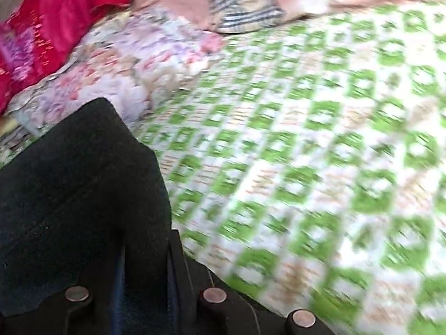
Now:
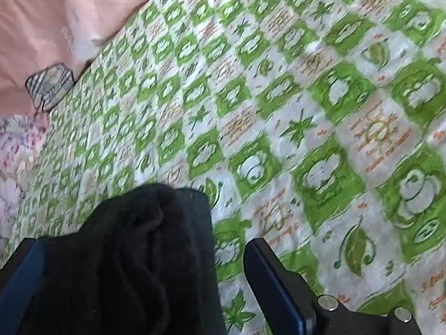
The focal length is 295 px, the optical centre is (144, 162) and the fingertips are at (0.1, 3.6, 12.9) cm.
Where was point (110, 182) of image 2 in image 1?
[296, 215]
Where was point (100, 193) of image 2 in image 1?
[275, 217]
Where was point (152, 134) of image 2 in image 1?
[385, 200]
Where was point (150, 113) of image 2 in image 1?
[388, 163]
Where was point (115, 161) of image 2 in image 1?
[315, 188]
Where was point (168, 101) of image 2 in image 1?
[415, 165]
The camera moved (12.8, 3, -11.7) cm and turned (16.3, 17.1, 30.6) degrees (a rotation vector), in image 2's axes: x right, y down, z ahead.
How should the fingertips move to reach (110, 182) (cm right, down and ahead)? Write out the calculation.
In image 1: (296, 215)
Lens distortion: too large to triangulate
Depth ~ 36.1 cm
Right of the camera = (x - centre x) * depth / focal length = (110 - 144) * 36.1 / 295 = -4.2 cm
Down from the camera = (y - centre y) * depth / focal length = (182 - 162) * 36.1 / 295 = 2.4 cm
From the fingertips = (right, down, depth) - fingertips = (-4.2, 2.4, 36.1) - (0.1, 3.6, 12.9) = (-4.3, -1.2, 23.2) cm
Between the fingers? no
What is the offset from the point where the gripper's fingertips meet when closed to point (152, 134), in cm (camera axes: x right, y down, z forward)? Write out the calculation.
In image 1: (385, 200)
Lens distortion: too large to triangulate
Depth ~ 33.7 cm
Right of the camera = (x - centre x) * depth / focal length = (152 - 144) * 33.7 / 295 = 0.9 cm
Down from the camera = (y - centre y) * depth / focal length = (134 - 162) * 33.7 / 295 = -3.2 cm
From the fingertips = (right, down, depth) - fingertips = (0.9, -3.2, 33.7) - (0.1, 3.6, 12.9) = (0.8, -6.8, 20.8) cm
Between the fingers? no
